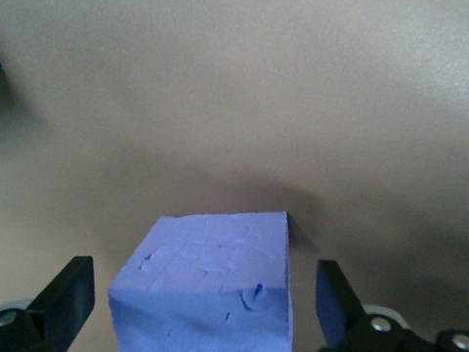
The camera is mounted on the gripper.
Measured from the fingertips, the purple block at pixel 199,296 is 4.4 centimeters away.
